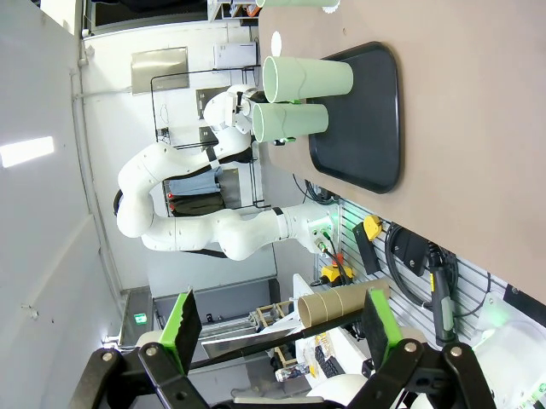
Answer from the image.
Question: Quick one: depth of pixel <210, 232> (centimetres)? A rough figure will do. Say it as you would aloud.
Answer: Ninety-four centimetres

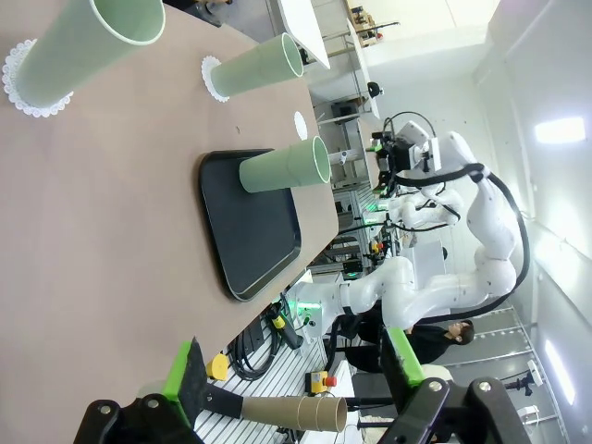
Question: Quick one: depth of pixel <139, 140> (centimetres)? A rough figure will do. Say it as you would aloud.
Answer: Forty centimetres

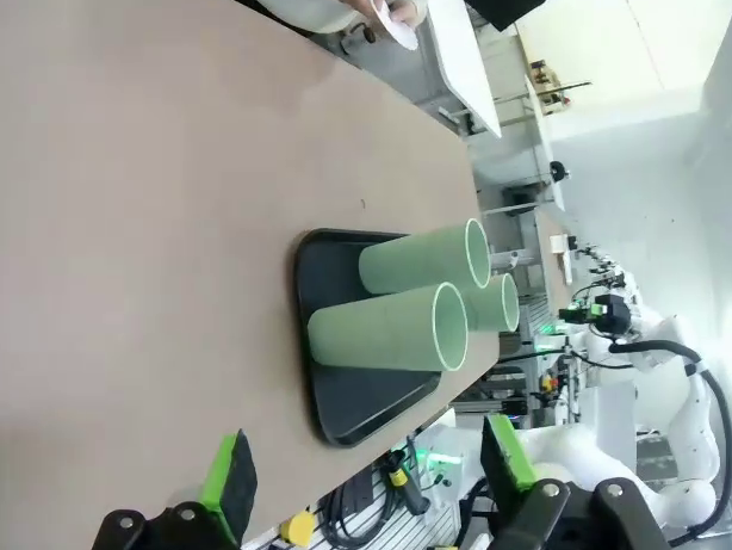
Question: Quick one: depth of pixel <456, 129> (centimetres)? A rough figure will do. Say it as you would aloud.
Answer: Three hundred eighty-six centimetres

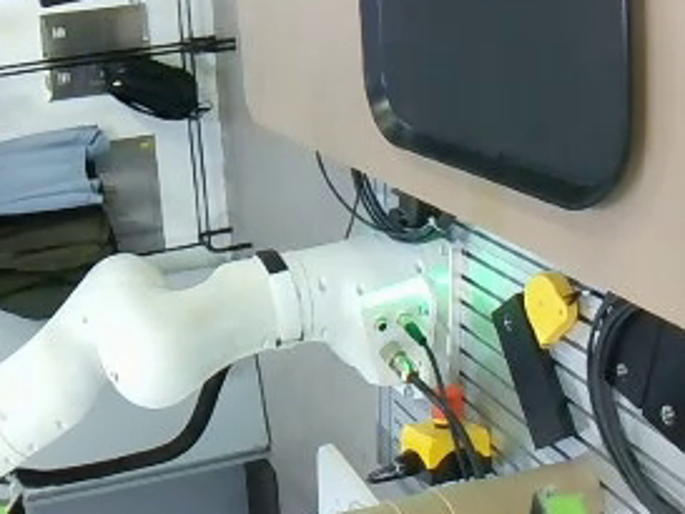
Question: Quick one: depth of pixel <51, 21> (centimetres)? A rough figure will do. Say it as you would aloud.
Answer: Four hundred eight centimetres

